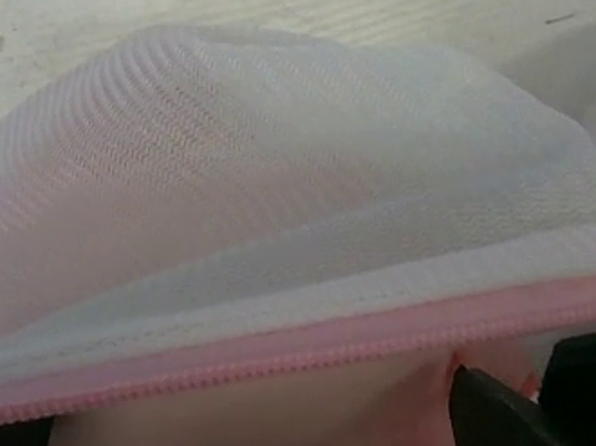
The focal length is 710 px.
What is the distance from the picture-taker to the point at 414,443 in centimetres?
17.9

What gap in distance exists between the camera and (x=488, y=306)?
3.54 inches

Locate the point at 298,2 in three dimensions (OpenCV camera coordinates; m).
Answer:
(0.000, -0.061, 0.199)

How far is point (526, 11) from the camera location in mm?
212

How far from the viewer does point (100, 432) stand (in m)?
0.161

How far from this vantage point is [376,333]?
0.289 feet

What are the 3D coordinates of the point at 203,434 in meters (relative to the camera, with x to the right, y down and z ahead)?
(-0.023, 0.051, 0.168)

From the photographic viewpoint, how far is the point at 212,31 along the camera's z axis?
193mm

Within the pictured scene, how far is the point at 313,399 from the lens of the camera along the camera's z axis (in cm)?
17.1

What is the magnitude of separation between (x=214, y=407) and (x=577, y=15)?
15.7 cm

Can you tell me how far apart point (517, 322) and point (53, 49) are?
0.479 ft

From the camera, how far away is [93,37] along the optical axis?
189 millimetres

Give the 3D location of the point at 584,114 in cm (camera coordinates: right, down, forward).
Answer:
(8.7, -3.3, 21.7)

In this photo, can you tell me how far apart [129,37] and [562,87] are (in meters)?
0.128

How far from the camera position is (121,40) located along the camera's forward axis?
183 mm
